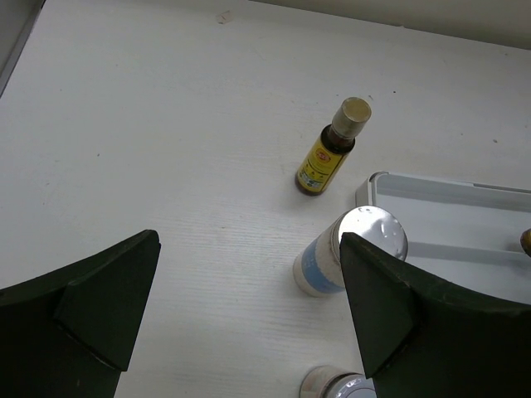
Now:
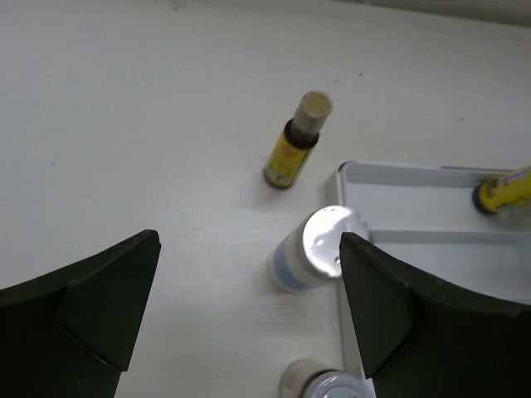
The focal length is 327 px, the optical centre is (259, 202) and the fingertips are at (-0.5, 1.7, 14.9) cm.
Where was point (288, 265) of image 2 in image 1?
[318, 264]
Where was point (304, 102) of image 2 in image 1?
[343, 107]
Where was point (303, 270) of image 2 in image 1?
[334, 268]
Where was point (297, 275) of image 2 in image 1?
[327, 274]
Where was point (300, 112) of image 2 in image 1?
[339, 117]
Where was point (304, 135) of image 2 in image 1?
[341, 140]
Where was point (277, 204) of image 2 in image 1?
[307, 209]
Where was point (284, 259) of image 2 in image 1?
[315, 257]
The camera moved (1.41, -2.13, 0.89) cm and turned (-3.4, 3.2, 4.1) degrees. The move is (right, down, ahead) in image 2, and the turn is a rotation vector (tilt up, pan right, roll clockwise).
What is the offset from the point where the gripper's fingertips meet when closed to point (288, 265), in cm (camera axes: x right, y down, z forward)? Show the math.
Same point in image 1: (318, 264)
Lens distortion: small
Corrected for the turn = (318, 264) rotated by (3.4, -3.2, -4.1) degrees = (302, 240)
Shift in y = 240 - 265 = -25 px
Pixels from centre = 240 - 202 = 38 px
Depth = (focal length * move down - pixels from centre * move ahead) / shift = (327 * (-2.13) - 38 * 0.89) / (-25) = (-696.51 - 33.82) / (-25) = -730.33 / (-25) = 29.2 cm
Right of the camera = (x - centre x) * depth / focal length = (288 - 259) * 29.2 / 327 = 2.6 cm
Down from the camera = (y - centre y) * depth / focal length = (265 - 202) * 29.2 / 327 = 5.6 cm
From the fingertips = (right, down, depth) - fingertips = (2.6, 5.6, 29.2) - (-0.5, 1.7, 14.9) = (3.1, 3.9, 14.3) cm
Between the fingers? no
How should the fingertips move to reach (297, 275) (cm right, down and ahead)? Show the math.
Same point in image 1: (327, 274)
Lens distortion: small
Corrected for the turn = (327, 274) rotated by (3.4, -3.2, -4.1) degrees = (312, 249)
Shift in y = 249 - 275 = -26 px
Pixels from centre = 249 - 202 = 47 px
Depth = (focal length * move down - pixels from centre * move ahead) / shift = (327 * (-2.13) - 47 * 0.89) / (-26) = (-696.51 - 41.83) / (-26) = -738.34 / (-26) = 28.4 cm
Right of the camera = (x - centre x) * depth / focal length = (297 - 259) * 28.4 / 327 = 3.3 cm
Down from the camera = (y - centre y) * depth / focal length = (275 - 202) * 28.4 / 327 = 6.3 cm
From the fingertips = (right, down, depth) - fingertips = (3.3, 6.3, 28.4) - (-0.5, 1.7, 14.9) = (3.8, 4.6, 13.5) cm
Between the fingers? no
